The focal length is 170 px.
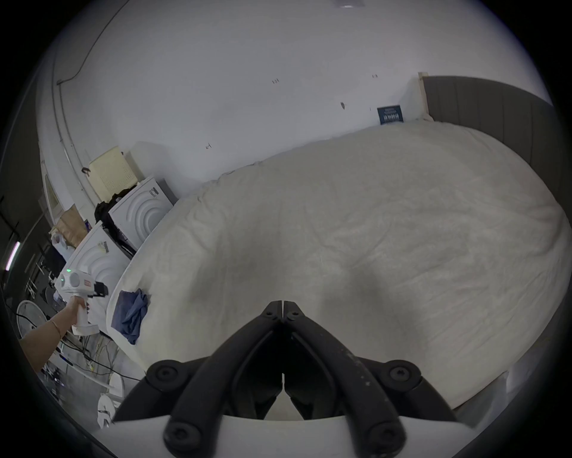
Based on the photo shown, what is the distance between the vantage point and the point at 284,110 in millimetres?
897

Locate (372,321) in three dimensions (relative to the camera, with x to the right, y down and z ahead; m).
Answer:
(0.115, 0.123, 0.186)

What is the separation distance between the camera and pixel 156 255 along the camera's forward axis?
0.596 meters

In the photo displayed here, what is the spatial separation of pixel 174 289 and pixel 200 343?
0.210 m

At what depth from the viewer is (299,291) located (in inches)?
10.31

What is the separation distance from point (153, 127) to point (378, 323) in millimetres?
1778

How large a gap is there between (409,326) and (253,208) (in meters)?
0.494

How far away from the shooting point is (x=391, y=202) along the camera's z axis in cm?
32.1

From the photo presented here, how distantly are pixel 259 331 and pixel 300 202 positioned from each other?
405 mm

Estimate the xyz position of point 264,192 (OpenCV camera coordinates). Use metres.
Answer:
(-0.077, -0.133, 0.594)

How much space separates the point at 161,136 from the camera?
102.0cm

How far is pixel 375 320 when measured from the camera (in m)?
0.185

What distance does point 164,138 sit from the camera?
104.0 cm

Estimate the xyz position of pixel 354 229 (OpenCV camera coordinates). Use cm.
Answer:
(13.3, 0.0, 31.2)

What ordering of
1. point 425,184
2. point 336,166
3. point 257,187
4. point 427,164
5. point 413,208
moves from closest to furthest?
point 413,208 < point 425,184 < point 427,164 < point 336,166 < point 257,187

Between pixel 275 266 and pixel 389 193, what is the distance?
0.306 meters

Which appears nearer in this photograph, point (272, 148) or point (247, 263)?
point (247, 263)

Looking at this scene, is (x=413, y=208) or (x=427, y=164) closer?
(x=413, y=208)

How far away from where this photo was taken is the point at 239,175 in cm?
95.1

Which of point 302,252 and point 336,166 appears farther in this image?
point 336,166

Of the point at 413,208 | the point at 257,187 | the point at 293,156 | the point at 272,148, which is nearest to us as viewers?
the point at 413,208

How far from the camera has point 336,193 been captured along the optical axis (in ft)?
1.392

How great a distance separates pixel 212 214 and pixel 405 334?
687 mm
